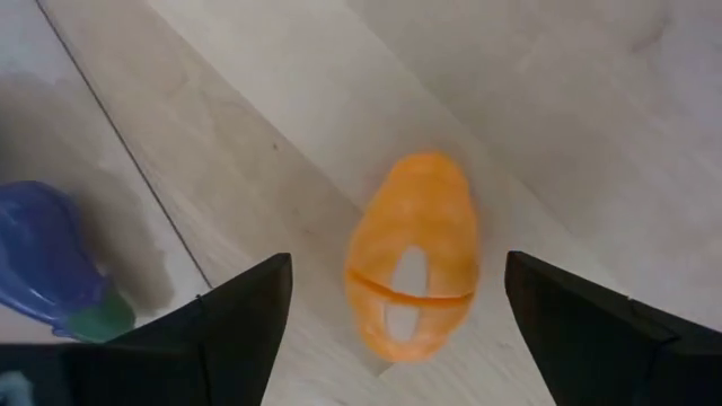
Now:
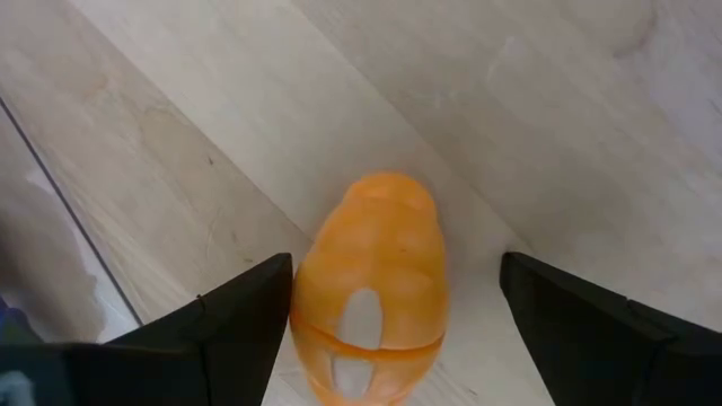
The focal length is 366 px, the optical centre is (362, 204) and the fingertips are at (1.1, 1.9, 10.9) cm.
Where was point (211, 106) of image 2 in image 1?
[277, 98]
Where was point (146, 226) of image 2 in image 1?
[216, 204]
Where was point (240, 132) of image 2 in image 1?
[302, 120]
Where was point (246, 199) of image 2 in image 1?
[307, 178]
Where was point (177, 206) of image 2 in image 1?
[245, 186]
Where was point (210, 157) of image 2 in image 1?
[275, 143]
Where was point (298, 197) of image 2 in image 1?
[351, 177]
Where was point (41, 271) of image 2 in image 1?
[129, 244]
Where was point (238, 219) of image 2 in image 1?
[299, 197]
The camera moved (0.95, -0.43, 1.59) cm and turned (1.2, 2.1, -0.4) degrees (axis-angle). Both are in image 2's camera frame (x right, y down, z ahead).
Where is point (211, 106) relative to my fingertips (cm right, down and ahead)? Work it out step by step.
Same point in image 1: (277, 98)
Lens distortion: small
Without the rotation = (277, 98) rotated by (-1.2, -2.1, 0.4) degrees = (264, 105)
Disparity in x = 264 - 211 = 53 px
Pixels from centre = 264 - 362 = -98 px
Depth = (focal length * move right - pixels from centre * move ahead) / disparity = (366 * 0.95 - (-98) * 1.59) / 53 = (347.7 - (-155.82)) / 53 = 503.52 / 53 = 9.5 cm
Right of the camera = (x - centre x) * depth / focal length = (211 - 362) * 9.5 / 366 = -3.9 cm
Down from the camera = (y - centre y) * depth / focal length = (106 - 204) * 9.5 / 366 = -2.5 cm
From the fingertips = (right, down, depth) - fingertips = (-3.9, -2.5, 9.5) - (1.1, 1.9, 10.9) = (-5.0, -4.4, -1.4) cm
Between the fingers? no
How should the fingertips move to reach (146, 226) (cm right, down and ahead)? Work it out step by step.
Same point in image 1: (216, 204)
Lens distortion: small
Without the rotation = (216, 204) rotated by (-1.2, -2.1, 0.4) degrees = (200, 211)
Disparity in x = 200 - 146 = 54 px
Pixels from centre = 200 - 362 = -162 px
Depth = (focal length * move right - pixels from centre * move ahead) / disparity = (366 * 0.95 - (-162) * 1.59) / 54 = (347.7 - (-257.58)) / 54 = 605.28 / 54 = 11.2 cm
Right of the camera = (x - centre x) * depth / focal length = (146 - 362) * 11.2 / 366 = -6.6 cm
Down from the camera = (y - centre y) * depth / focal length = (226 - 204) * 11.2 / 366 = 0.7 cm
From the fingertips = (right, down, depth) - fingertips = (-6.6, 0.7, 11.2) - (1.1, 1.9, 10.9) = (-7.7, -1.2, 0.3) cm
Between the fingers? no
